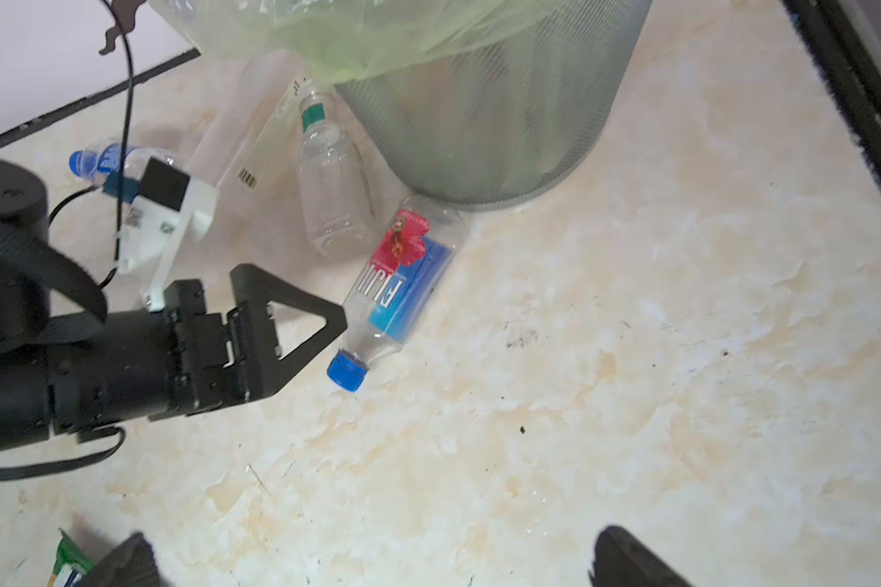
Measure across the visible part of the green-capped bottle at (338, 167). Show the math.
Physical size ≈ 6.2 cm
Edge pixels: (297, 178), (362, 161)
Size in the image = √((362 - 297)² + (178 - 161)²) = 67 px
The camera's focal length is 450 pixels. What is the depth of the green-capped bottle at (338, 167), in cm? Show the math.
Distance = focal length · physical size / size in the image = 450 · 6.2 / 67 = 41.6 cm
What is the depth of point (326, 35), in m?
0.167
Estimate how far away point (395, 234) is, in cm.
37.1
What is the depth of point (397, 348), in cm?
39.2
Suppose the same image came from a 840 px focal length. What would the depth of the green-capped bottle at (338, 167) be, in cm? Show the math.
Distance = focal length · physical size / size in the image = 840 · 6.2 / 67 = 77.7 cm
